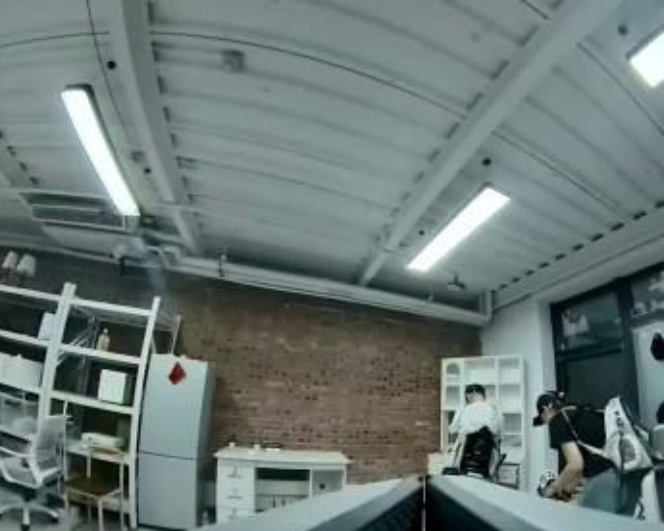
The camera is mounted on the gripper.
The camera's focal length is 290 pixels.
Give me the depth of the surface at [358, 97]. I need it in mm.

Approximately 1747 mm.

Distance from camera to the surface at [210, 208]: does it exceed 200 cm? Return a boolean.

true

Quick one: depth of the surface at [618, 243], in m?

Estimated at 1.910 m.

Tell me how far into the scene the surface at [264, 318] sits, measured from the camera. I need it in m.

3.492 m from the camera.

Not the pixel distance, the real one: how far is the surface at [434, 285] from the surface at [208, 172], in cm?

Close to 288.9 cm.

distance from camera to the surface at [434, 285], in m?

Roughly 3.786 m.

